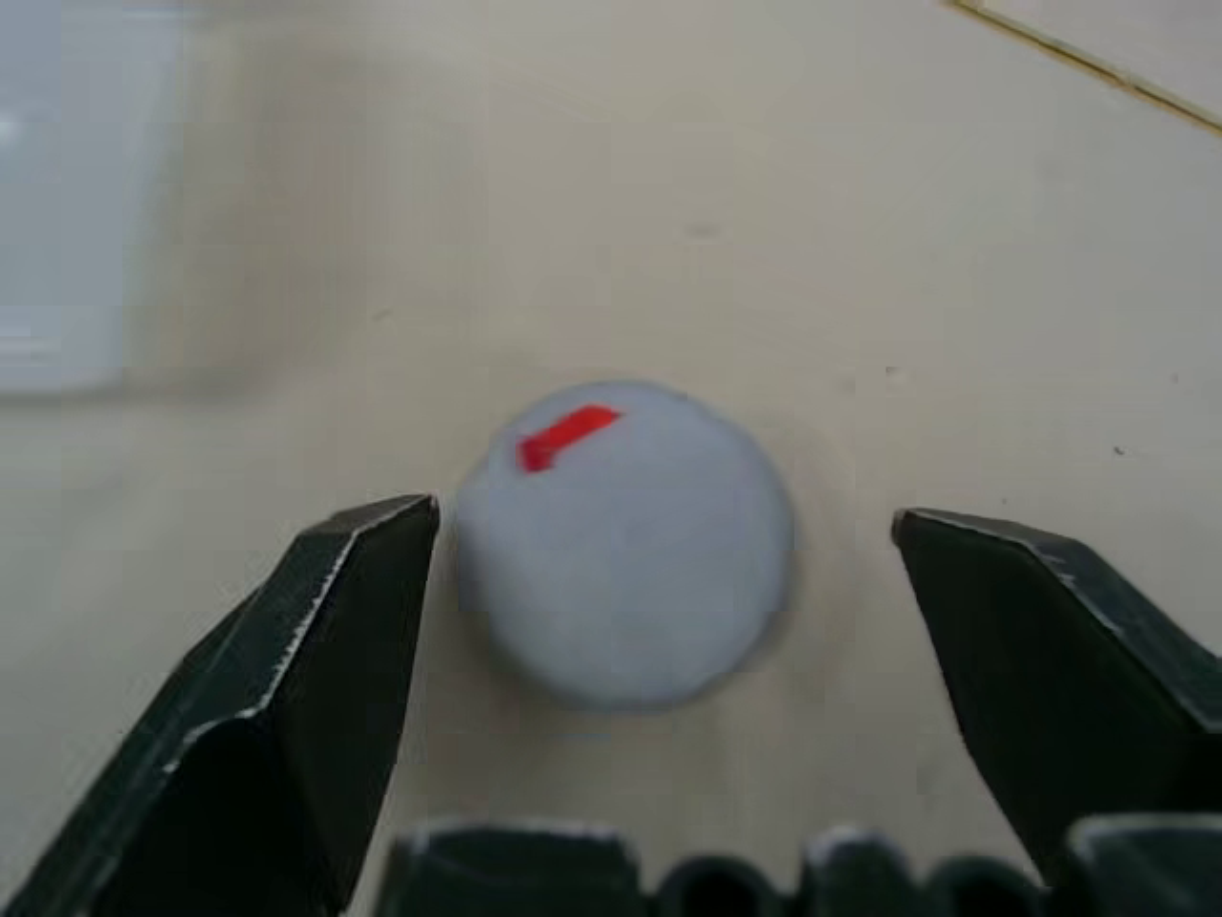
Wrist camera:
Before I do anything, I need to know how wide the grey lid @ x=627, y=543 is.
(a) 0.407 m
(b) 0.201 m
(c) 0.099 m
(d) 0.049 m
(d)
